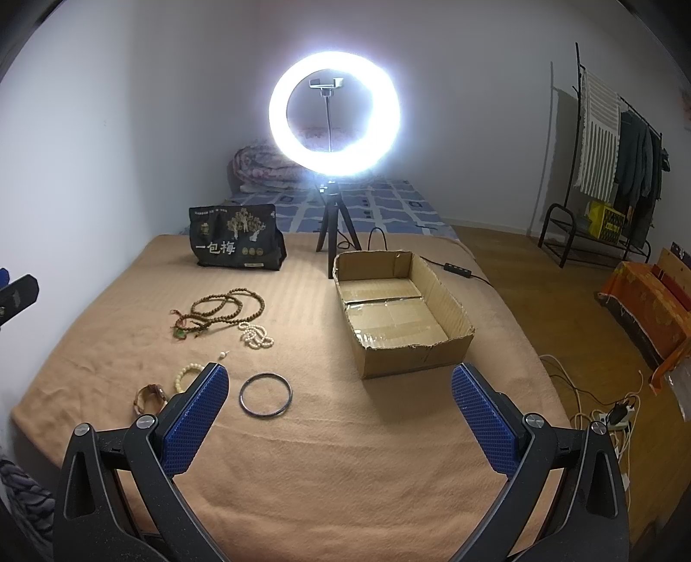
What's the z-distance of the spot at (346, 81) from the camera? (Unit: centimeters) ~40.6 centimeters.
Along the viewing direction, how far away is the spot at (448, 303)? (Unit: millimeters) ~414 millimeters.
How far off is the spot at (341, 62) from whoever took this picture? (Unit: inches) ~14.5 inches.
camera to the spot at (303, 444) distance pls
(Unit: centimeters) ~26.6 centimeters.
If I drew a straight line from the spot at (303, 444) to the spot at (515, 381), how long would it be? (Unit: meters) ~0.324 meters.
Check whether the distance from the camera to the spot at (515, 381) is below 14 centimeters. No.
